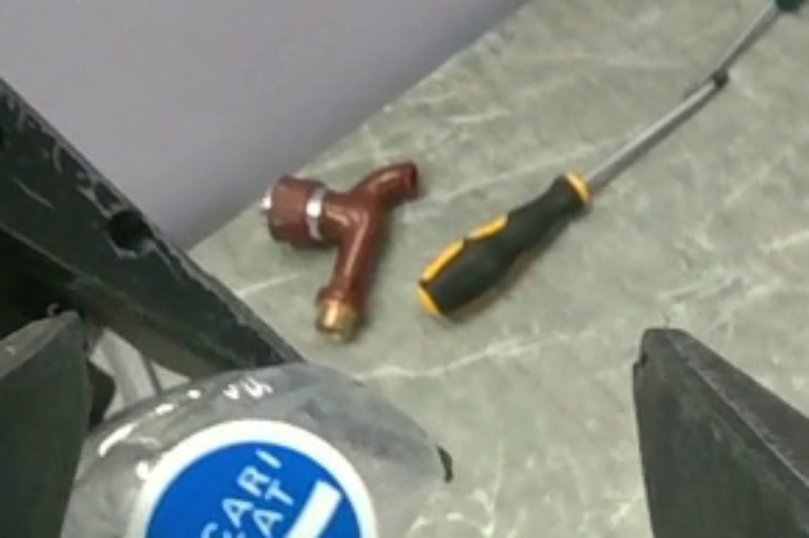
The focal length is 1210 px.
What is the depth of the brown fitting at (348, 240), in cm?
68.0
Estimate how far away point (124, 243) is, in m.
0.226
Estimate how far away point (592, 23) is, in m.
0.703
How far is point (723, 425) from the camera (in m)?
0.107
